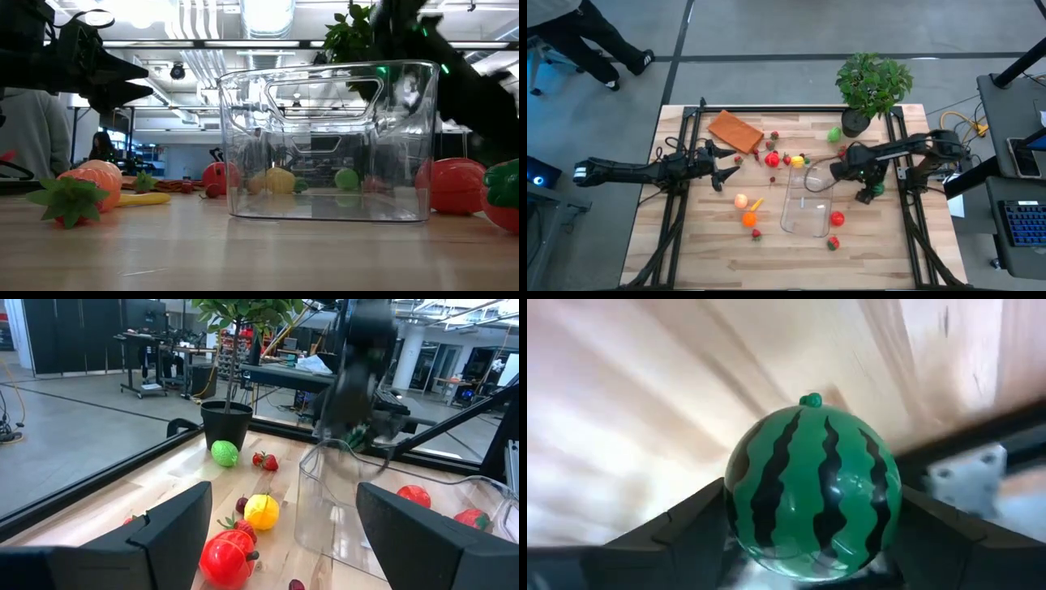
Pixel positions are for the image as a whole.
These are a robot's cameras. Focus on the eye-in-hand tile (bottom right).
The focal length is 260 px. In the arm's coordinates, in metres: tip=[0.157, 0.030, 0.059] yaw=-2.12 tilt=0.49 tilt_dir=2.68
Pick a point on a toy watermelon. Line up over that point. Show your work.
Toy watermelon: pixel (810, 489)
Where the gripper would land: (797, 388)
Offset right in the picture ≈ -0.004 m
Offset up in the picture ≈ 0.034 m (measured in the arm's xy plane; from this camera angle, the point appears below the landing spot)
Picture right, in the arm's axes = (cos(yaw), sin(yaw)) = (cos(-2.12), sin(-2.12)) = (-0.522, -0.853)
Picture up, in the arm's axes = (-sin(yaw), cos(yaw)) = (0.853, -0.522)
Move = offset right · picture right + offset up · picture up = -0.004 · (-0.522, -0.853) + 0.034 · (0.853, -0.522) = (0.031, -0.014) m
Target = tip + move = (0.157, 0.030) + (0.031, -0.014) = (0.188, 0.016) m
Distance to move = √(0.031² + (-0.014)²) = 0.034 m
Lined up before moving (within 0.02 m)? 0.034 ≥ 0.02, so no
